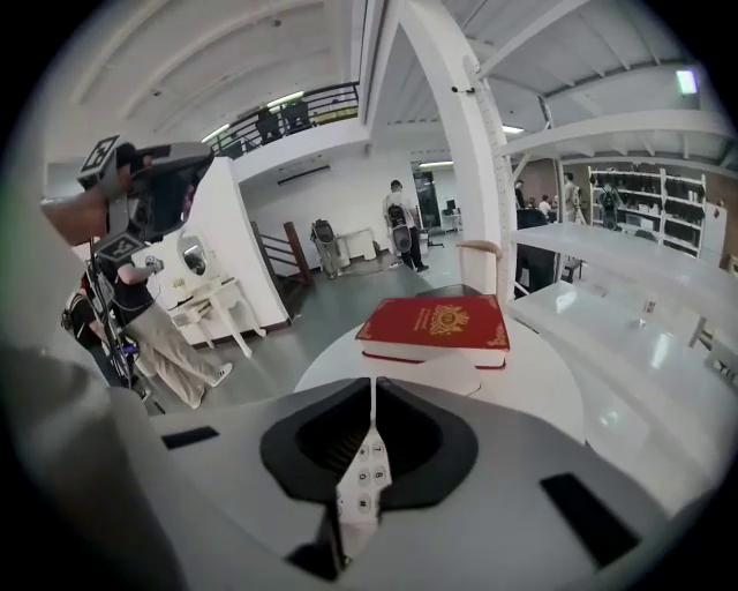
- I'm checking: the surface at column 333, row 299 further than 5 m from the camera? (Y/N)
- N
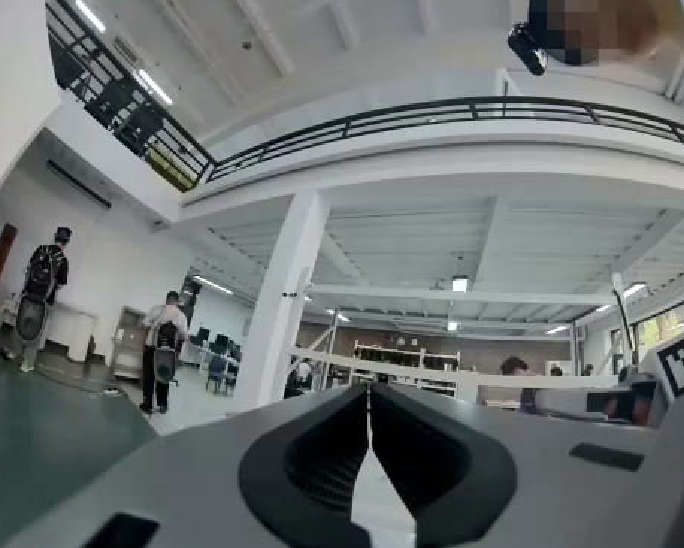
- I'm checking: the surface at column 389, row 121 further than 1 m from the camera? (Y/N)
- Y
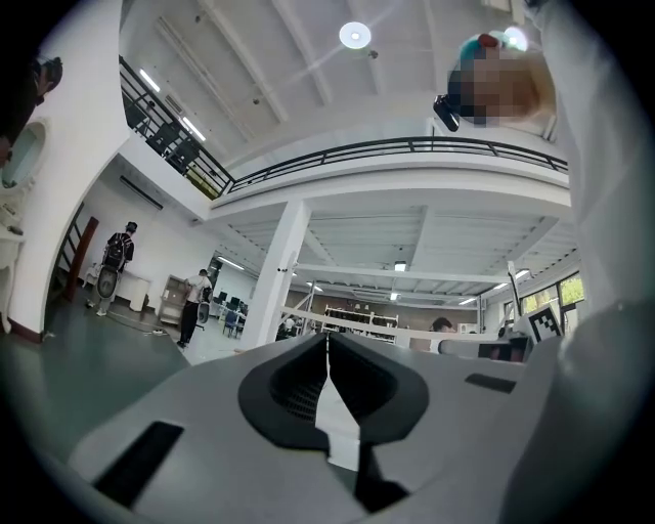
- I'm checking: the surface at column 222, row 298 further than 7.4 m from the camera? (Y/N)
- N
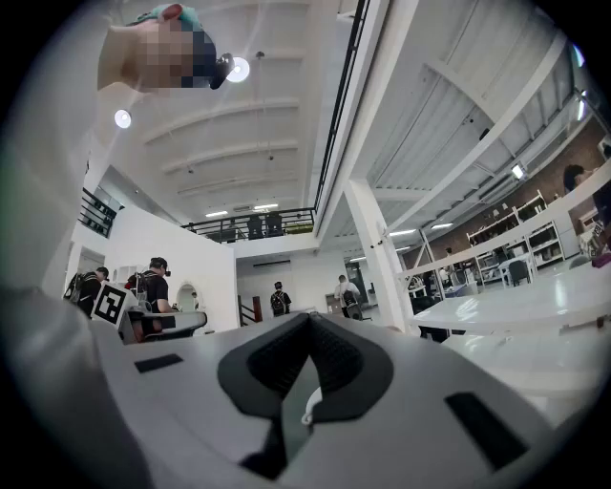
- I'm checking: the surface at column 246, row 318 further than 1.6 m from the camera? (Y/N)
- Y
